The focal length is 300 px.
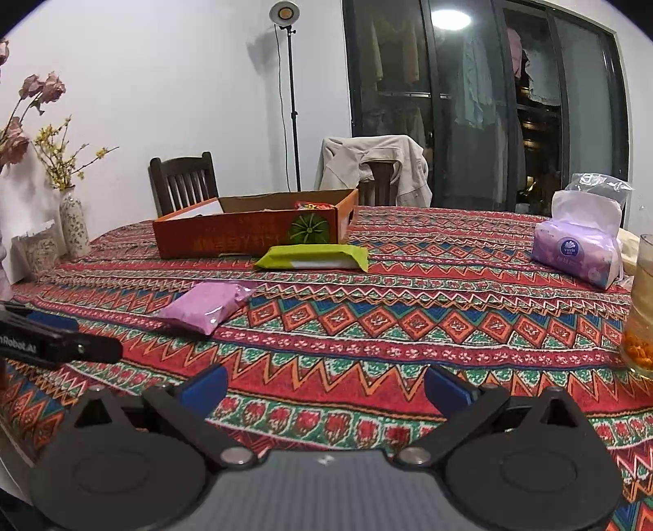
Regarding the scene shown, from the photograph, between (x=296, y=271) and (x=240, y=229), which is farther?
(x=240, y=229)

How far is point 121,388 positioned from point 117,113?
1.035m

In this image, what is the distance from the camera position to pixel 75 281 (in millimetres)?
422

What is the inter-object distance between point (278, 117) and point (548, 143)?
2832 millimetres

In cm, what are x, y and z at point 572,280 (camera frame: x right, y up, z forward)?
(32.6, 2.0, 30.7)

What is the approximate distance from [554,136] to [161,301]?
369.4 cm

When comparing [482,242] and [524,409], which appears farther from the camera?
[482,242]

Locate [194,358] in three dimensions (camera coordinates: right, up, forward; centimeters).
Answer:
(-10.7, -5.0, 22.3)

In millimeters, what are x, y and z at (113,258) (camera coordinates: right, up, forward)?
(-455, 79, 525)

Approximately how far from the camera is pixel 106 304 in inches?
12.79

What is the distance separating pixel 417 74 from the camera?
1.663 meters

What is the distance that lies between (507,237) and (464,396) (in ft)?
1.664

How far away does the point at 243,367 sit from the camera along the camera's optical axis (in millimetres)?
213

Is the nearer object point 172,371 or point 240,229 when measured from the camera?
point 172,371

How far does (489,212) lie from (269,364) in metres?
0.683

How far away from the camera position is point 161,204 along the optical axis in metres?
0.999

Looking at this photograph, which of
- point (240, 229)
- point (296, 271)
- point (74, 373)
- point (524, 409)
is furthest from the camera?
point (240, 229)

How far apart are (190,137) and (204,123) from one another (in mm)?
143

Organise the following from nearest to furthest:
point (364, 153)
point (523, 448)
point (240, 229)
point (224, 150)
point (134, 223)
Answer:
point (523, 448), point (240, 229), point (134, 223), point (364, 153), point (224, 150)

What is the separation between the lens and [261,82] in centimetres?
167.0

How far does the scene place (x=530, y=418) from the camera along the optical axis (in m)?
0.062

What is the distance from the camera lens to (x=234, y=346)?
0.774 feet

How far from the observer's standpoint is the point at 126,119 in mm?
761
